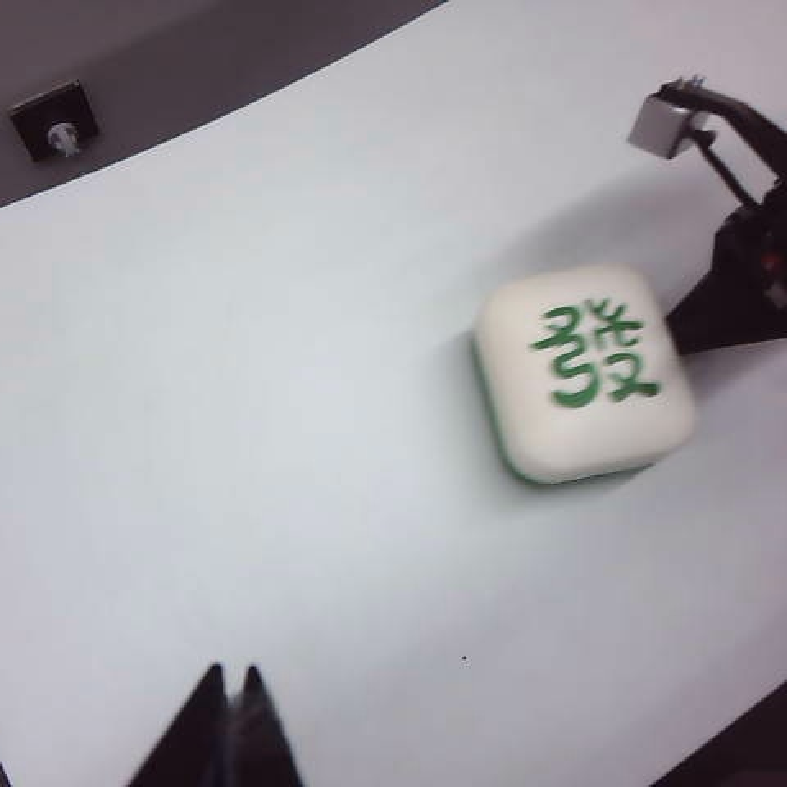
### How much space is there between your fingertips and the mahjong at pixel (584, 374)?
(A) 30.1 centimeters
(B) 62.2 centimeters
A

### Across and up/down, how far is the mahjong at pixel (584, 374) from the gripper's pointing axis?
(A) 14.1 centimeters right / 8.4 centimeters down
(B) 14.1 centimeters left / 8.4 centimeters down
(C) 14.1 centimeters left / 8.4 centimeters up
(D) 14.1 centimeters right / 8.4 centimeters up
A

